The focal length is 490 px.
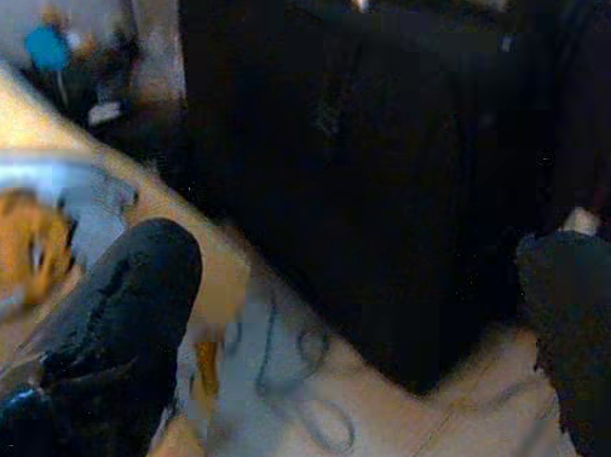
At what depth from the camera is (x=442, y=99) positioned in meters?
0.51

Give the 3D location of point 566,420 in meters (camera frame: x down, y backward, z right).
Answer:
(0.033, -0.085, 0.045)

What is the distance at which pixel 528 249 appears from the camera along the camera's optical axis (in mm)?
102

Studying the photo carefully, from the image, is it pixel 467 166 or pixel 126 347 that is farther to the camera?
pixel 467 166

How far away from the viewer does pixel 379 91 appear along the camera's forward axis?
0.56 m

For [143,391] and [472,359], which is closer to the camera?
[143,391]

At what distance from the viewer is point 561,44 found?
53.1cm

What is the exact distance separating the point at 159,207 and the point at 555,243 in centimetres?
49.8

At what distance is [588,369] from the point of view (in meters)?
0.08

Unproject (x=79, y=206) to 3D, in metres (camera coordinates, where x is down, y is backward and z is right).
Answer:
(-0.022, -0.473, -0.215)

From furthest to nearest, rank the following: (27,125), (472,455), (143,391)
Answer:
(472,455)
(27,125)
(143,391)

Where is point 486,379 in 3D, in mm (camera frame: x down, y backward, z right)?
(247, -809, 299)

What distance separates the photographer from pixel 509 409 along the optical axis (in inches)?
30.38

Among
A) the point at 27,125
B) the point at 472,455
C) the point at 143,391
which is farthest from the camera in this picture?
the point at 472,455

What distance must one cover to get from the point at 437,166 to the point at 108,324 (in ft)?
1.66

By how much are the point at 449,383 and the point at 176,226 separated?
79.2cm

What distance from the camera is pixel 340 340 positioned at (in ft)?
2.85

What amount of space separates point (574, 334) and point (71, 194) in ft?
1.55

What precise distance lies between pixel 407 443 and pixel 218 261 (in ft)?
1.31

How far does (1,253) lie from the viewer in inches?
17.02

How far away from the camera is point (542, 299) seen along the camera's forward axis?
0.302ft

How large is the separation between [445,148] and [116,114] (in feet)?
2.79

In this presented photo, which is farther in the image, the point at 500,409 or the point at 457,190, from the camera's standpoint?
the point at 500,409
